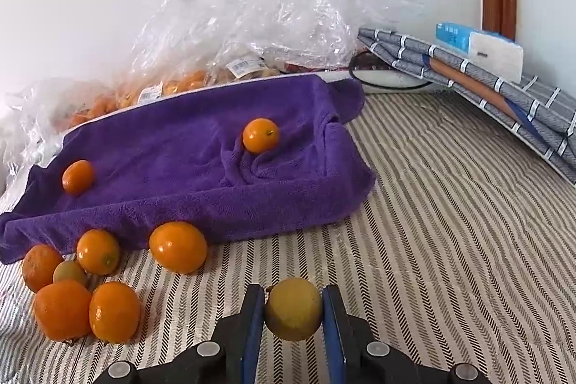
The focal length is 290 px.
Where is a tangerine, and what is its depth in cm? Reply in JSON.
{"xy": [60, 304], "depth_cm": 12.5}
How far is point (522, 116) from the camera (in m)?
0.203
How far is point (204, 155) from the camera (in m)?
0.257
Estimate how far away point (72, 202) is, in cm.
24.6
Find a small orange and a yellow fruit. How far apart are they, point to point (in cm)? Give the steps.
Small orange: at (177, 243), depth ≈ 16.0 cm
Yellow fruit: at (293, 306), depth ≈ 10.6 cm
Gap in the image plane ≈ 6.9 cm
Depth gap = 16.0 − 10.6 = 5.4 cm
Straight-line distance = √(gap in the image plane² + depth gap²) = √(6.9² + 5.4²) = 8.8 cm
